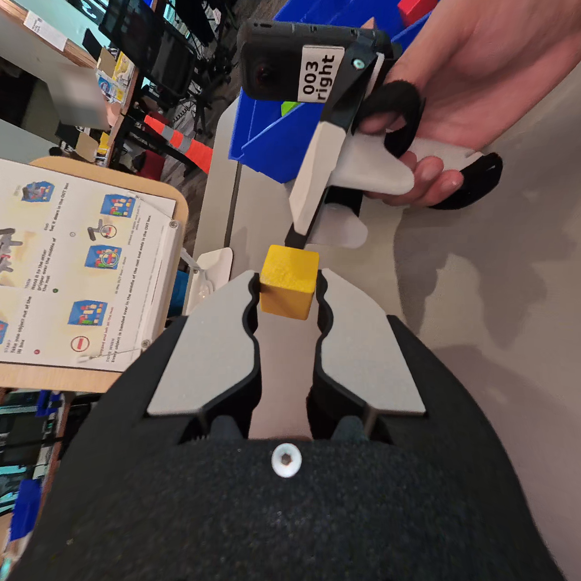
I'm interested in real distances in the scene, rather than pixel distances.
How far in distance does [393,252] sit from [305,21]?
368 mm

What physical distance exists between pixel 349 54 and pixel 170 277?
0.363 meters

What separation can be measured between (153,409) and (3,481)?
210.23 inches

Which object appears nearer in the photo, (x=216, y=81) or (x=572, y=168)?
(x=572, y=168)

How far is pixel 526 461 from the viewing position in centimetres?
16.8

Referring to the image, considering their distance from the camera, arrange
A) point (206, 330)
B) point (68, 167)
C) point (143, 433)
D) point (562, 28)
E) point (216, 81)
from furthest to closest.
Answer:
point (216, 81) → point (68, 167) → point (562, 28) → point (206, 330) → point (143, 433)

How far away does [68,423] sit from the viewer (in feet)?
5.956

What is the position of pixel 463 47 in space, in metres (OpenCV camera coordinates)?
(0.091, -0.128, 0.128)

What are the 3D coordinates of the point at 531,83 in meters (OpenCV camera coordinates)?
(0.140, -0.120, 0.142)

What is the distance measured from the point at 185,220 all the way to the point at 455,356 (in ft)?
1.384

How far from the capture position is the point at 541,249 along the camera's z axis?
0.607ft

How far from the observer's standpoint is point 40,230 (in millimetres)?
358

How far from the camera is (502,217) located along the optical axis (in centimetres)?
20.6

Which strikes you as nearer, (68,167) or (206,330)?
(206,330)

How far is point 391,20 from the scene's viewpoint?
0.326 meters

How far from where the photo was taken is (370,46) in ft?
0.473

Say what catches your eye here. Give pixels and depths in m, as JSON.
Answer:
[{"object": "instruction sheet", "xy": [78, 267], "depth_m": 0.364}, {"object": "yellow cube", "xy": [287, 281], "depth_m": 0.127}, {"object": "blue bin", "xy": [267, 151], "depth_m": 0.341}, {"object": "grey table", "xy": [487, 330], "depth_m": 0.197}]

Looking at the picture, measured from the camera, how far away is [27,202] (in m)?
0.358
